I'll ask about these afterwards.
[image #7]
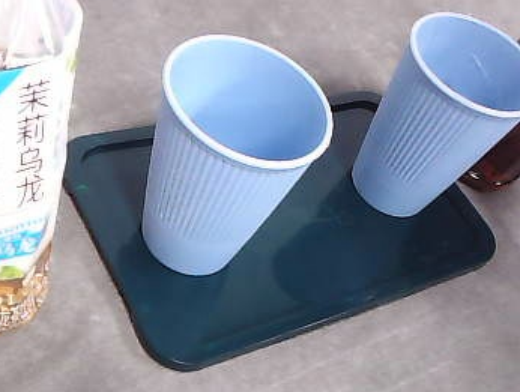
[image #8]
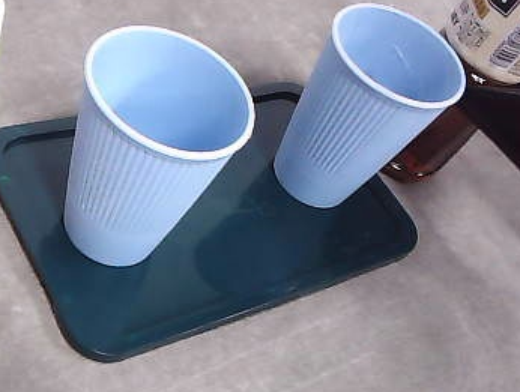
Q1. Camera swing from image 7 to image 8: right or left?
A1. Right.

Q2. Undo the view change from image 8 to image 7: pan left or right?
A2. Right.

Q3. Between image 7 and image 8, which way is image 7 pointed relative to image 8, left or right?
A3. Left.

